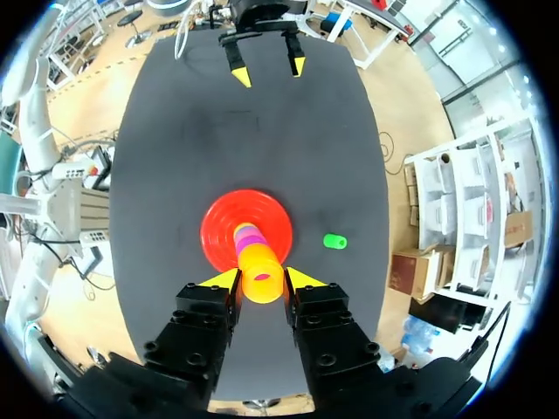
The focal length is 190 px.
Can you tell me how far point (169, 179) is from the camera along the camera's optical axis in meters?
0.329

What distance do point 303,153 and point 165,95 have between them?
1.165ft

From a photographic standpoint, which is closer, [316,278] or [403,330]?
[316,278]

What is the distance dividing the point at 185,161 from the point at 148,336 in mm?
440

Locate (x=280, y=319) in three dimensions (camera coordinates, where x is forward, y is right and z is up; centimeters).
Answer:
(34.4, 2.5, -24.9)

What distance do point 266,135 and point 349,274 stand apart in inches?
13.91

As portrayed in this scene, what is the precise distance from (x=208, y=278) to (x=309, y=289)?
30.0 cm

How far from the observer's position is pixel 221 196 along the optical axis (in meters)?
0.342

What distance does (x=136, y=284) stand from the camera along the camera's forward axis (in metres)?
0.304

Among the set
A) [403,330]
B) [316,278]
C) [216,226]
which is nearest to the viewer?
[216,226]

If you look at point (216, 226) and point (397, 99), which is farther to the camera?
point (397, 99)

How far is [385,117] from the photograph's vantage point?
133.3 centimetres

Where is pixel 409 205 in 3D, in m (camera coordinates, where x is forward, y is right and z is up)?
(1.316, 1.257, -0.013)

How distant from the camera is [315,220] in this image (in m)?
0.365

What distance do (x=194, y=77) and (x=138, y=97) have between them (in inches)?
6.15

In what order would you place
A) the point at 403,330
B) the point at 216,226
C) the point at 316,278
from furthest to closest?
the point at 403,330 > the point at 316,278 > the point at 216,226

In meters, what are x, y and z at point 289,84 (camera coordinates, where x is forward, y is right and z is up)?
(0.377, 0.049, 0.290)

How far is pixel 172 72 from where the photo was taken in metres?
0.338

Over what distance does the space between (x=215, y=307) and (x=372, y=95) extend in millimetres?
1941

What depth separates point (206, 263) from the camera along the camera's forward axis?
1.086ft

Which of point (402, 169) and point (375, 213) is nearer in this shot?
point (375, 213)

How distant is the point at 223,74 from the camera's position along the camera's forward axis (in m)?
0.356

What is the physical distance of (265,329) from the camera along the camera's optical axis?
0.338m
